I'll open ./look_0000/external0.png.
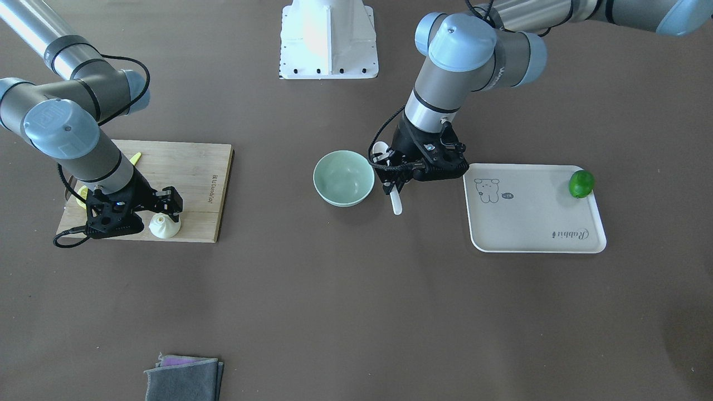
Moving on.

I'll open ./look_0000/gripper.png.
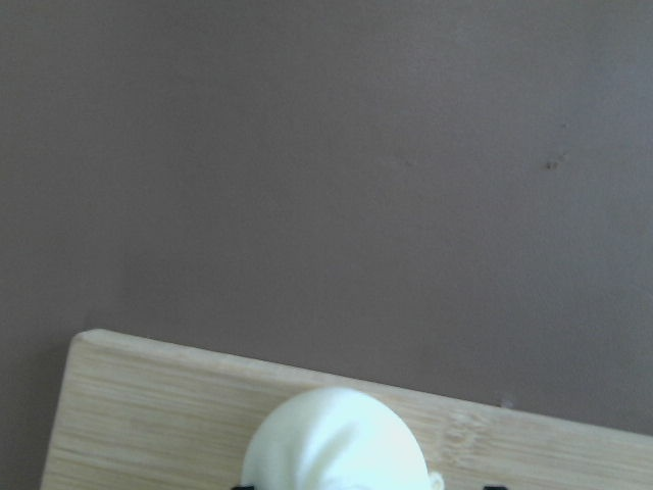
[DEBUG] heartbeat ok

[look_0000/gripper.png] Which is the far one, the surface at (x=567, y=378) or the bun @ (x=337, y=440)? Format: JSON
{"result": "surface at (x=567, y=378)"}
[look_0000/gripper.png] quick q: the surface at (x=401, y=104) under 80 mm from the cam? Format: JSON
{"result": false}
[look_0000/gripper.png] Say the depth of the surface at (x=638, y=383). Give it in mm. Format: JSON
{"result_mm": 182}
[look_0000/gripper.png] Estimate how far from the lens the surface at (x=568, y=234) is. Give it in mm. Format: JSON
{"result_mm": 186}
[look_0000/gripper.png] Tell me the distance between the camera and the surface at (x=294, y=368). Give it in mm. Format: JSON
{"result_mm": 179}
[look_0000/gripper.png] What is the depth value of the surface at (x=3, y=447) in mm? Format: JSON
{"result_mm": 188}
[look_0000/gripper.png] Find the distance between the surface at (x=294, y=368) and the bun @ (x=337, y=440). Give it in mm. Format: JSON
{"result_mm": 45}
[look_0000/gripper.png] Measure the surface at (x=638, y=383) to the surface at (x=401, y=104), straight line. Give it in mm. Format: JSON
{"result_mm": 143}
